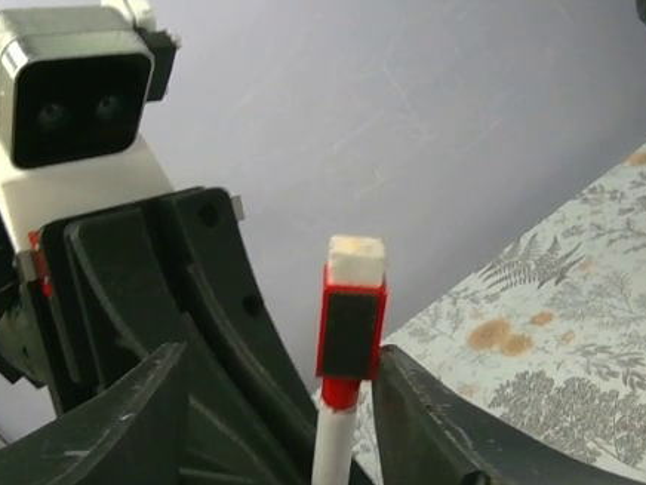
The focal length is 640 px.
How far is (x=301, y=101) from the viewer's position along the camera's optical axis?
2.396 feet

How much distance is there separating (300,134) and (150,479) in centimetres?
65.6

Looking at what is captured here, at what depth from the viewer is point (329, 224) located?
0.771 m

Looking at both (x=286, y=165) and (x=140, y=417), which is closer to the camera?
(x=140, y=417)

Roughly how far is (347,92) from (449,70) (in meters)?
0.125

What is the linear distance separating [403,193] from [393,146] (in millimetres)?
59

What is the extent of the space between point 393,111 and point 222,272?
0.598 meters

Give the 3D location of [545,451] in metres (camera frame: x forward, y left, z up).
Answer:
(0.086, -0.030, -0.028)

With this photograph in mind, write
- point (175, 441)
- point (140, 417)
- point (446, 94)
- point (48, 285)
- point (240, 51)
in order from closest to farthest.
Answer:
point (140, 417) < point (175, 441) < point (48, 285) < point (240, 51) < point (446, 94)

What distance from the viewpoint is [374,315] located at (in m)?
0.135

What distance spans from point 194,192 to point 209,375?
0.199 feet

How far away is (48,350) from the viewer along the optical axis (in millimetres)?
190

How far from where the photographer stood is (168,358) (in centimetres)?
13.0

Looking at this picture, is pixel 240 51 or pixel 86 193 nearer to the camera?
pixel 86 193

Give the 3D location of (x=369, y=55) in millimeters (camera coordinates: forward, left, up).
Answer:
(739, -51, 209)

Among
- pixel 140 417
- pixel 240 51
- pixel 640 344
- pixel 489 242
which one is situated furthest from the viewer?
pixel 489 242

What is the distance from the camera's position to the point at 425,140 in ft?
2.555

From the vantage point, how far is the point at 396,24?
29.10 inches

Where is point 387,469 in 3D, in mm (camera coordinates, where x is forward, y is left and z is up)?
(123, -12, -44)

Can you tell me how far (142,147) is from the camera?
0.217 m

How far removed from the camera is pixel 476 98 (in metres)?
0.784

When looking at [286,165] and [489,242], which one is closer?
[286,165]

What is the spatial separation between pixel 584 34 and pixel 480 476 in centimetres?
83.0
